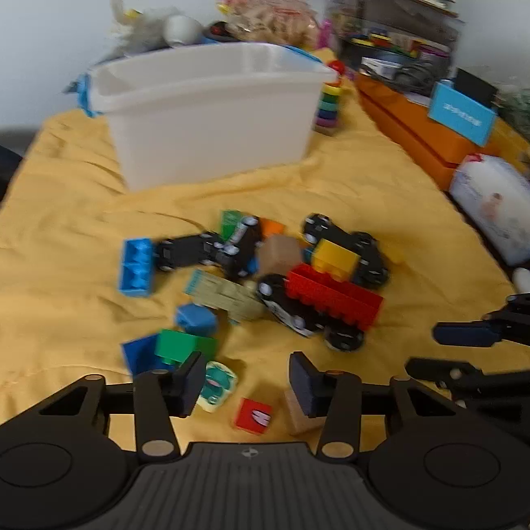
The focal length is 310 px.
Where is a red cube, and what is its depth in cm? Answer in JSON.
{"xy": [253, 415], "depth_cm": 17.5}
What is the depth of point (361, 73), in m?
0.468
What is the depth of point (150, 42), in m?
0.498
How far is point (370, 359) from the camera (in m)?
0.215
